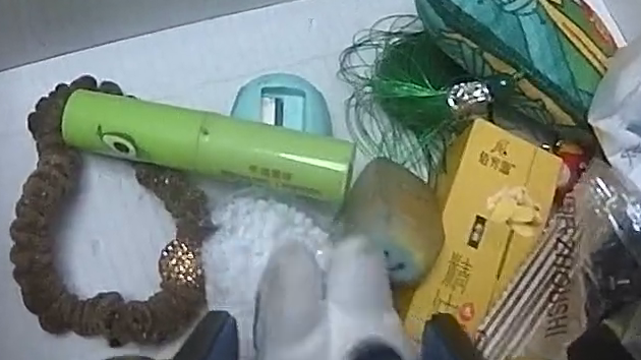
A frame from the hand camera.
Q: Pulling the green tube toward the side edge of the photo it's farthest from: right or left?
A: right
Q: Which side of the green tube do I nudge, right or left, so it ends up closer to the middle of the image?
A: left
